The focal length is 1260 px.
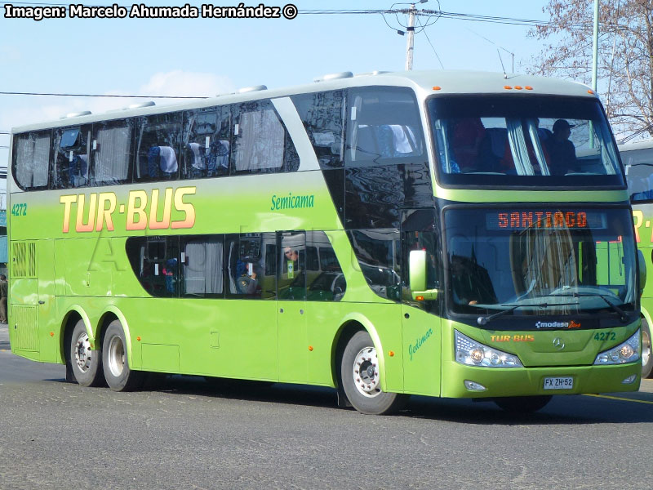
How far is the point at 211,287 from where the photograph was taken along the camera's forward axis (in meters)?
17.2

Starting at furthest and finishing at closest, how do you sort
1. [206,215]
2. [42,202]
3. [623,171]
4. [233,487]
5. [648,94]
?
[648,94] → [42,202] → [206,215] → [623,171] → [233,487]

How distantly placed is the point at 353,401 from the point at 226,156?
3985 mm

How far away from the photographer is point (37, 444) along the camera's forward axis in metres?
11.7

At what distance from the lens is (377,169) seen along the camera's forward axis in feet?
47.7

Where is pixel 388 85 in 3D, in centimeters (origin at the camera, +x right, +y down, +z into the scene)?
(72, -183, 1447)

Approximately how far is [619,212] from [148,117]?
7402 mm

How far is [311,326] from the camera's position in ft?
50.9

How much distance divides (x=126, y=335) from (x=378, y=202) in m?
5.79

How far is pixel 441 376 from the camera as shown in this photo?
13594 mm

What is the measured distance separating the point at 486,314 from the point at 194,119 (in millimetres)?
5903

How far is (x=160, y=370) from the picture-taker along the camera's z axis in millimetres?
18094

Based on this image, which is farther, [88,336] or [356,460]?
[88,336]

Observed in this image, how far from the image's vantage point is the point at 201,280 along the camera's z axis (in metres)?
17.4

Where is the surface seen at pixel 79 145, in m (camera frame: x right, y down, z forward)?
(-3.86, -1.55, 19.72)

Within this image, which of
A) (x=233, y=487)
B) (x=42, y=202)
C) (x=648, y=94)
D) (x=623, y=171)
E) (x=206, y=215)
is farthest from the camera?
(x=648, y=94)

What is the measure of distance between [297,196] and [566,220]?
350cm

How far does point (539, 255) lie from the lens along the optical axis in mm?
13680

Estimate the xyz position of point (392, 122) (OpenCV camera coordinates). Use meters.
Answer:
(0.75, -1.39, 14.38)

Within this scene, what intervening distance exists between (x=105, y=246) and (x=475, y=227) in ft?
24.2

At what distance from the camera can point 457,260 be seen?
13531 millimetres

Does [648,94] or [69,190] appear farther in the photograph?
[648,94]

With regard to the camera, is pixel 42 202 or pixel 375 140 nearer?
pixel 375 140
